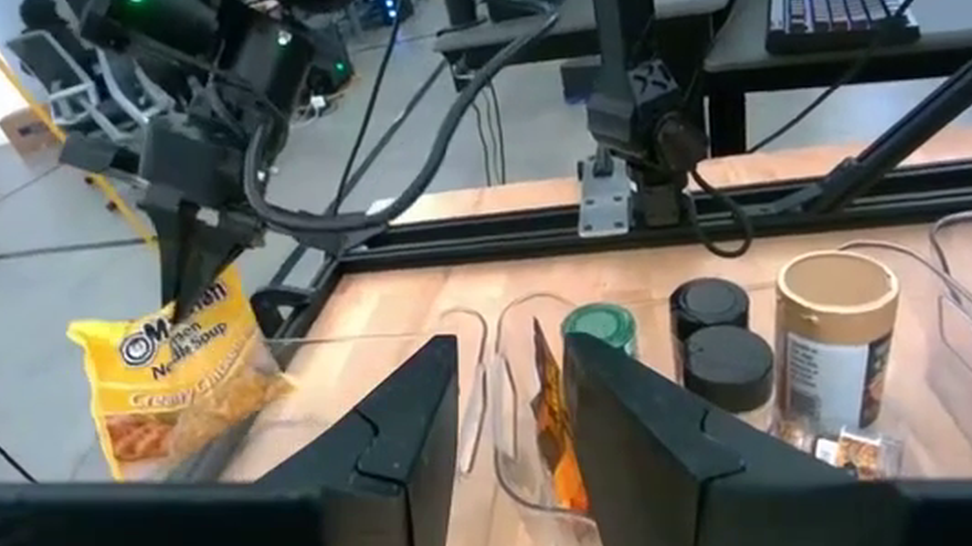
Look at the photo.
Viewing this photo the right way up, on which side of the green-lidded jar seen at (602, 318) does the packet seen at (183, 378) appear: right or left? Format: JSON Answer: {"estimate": "left"}
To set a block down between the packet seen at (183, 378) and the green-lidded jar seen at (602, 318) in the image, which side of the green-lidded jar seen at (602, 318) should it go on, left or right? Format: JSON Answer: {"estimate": "left"}
